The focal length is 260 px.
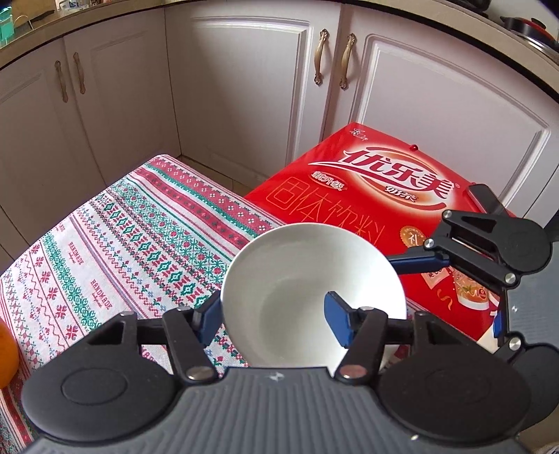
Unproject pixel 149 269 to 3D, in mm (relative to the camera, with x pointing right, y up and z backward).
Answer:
(-121, -33, -225)

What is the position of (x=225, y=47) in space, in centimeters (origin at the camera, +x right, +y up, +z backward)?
(-14.9, 54.1, -59.9)

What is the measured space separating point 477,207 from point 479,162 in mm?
183

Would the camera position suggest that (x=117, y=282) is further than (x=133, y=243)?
No

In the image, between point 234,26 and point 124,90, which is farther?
point 124,90

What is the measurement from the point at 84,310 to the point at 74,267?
0.182 feet

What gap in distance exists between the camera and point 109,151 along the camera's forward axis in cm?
74.9

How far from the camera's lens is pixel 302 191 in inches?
12.65

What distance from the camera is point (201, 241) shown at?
249 mm

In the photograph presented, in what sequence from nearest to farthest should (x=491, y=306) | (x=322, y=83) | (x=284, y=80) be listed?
(x=491, y=306) → (x=322, y=83) → (x=284, y=80)

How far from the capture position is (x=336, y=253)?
0.176 meters

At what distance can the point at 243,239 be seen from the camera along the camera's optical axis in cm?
25.5

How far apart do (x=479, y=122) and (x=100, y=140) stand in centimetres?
107.1

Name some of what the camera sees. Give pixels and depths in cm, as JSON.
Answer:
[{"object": "red box", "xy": [377, 196], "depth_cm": 33.0}, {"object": "cloth-covered desk", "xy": [115, 244], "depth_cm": 23.8}]

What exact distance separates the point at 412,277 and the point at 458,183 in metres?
0.264

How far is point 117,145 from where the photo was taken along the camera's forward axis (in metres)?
0.766

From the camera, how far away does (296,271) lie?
17.8 centimetres

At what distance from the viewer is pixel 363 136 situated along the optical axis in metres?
0.435
